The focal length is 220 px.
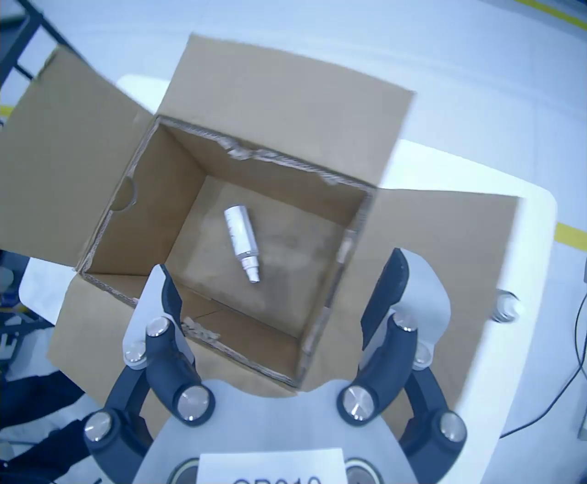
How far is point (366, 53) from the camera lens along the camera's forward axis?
47.18 inches

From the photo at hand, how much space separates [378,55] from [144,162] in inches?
57.06

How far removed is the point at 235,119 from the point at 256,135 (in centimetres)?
3.5

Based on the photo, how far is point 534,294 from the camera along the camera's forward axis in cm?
36.1

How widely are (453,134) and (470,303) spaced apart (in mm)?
1241

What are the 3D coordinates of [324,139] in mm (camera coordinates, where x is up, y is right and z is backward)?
(114, 39, -259)

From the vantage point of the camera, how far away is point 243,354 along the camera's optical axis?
0.241m

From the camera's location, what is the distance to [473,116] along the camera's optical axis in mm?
1067

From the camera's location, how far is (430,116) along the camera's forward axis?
3.556ft

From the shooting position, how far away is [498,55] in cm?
112.7

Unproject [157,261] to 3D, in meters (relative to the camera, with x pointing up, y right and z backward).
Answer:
(-0.044, -0.238, -0.391)

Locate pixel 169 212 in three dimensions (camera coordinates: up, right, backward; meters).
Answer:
(0.041, -0.210, -0.379)

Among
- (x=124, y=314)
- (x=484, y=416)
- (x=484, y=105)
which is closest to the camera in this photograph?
(x=124, y=314)

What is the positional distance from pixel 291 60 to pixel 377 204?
0.692 feet

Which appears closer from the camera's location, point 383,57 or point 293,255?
point 293,255

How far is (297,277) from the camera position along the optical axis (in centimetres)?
38.8

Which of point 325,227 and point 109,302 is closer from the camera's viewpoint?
point 109,302

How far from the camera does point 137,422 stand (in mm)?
66

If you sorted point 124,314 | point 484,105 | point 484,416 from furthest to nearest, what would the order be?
point 484,105, point 484,416, point 124,314

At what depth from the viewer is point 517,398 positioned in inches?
31.72

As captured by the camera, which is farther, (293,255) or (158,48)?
(158,48)

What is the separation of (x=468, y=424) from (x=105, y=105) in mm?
692

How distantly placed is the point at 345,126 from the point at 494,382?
465 millimetres
